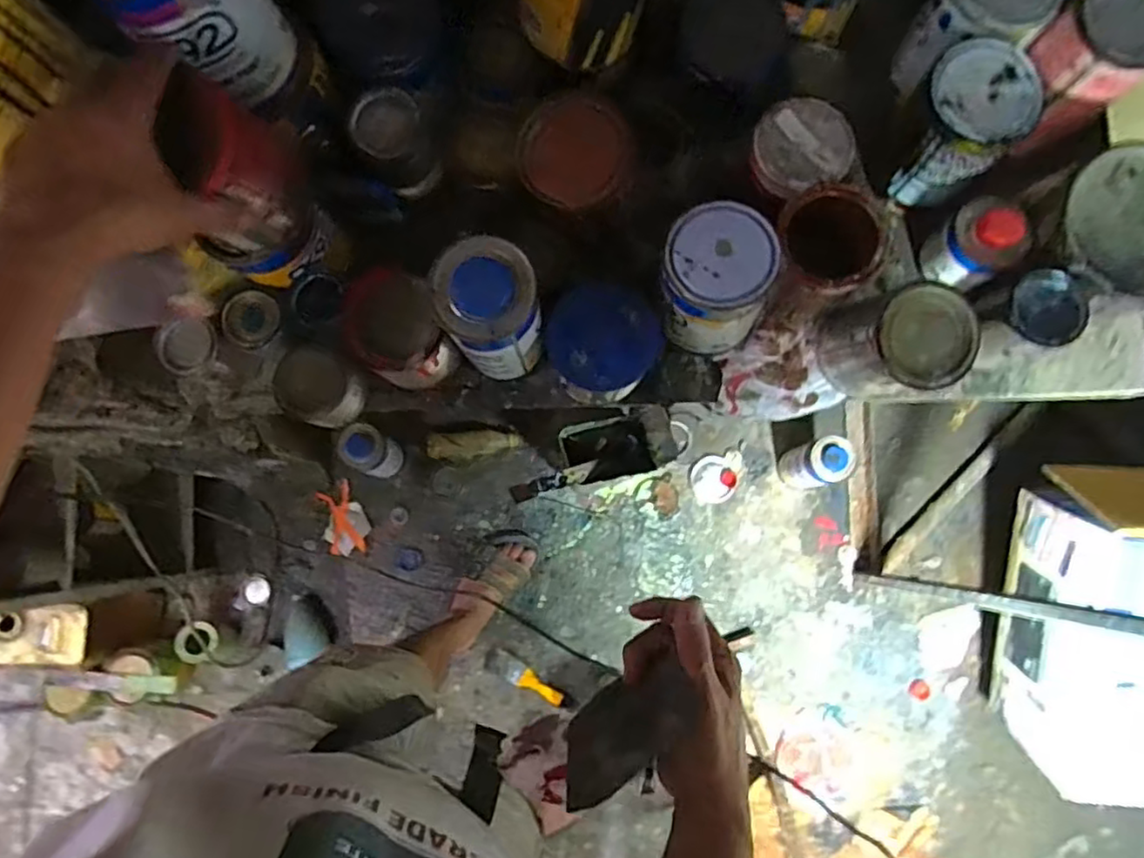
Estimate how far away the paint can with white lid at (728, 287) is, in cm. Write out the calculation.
Edges: (721, 200), (721, 355)
True size ≈ 15.0 cm
Size in pixels = 355 - 200 = 155 px
Focal length ≈ 660 px
Depth = focal length × true size / size in pixels = 660 × 15.0 / 155 = 63.9 cm
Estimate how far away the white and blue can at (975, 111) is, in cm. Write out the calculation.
Edges: (885, 193), (1033, 64)
True size ≈ 19.5 cm
Size in pixels = √((1033 - 885)² + (193 - 64)²) = 196 px
Depth = focal length × true size / size in pixels = 660 × 19.5 / 196 = 65.7 cm
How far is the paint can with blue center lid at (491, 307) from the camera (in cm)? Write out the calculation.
Edges: (485, 234), (485, 376)
True size ≈ 12.4 cm
Size in pixels = 376 - 234 = 142 px
Depth = focal length × true size / size in pixels = 660 × 12.4 / 142 = 57.6 cm
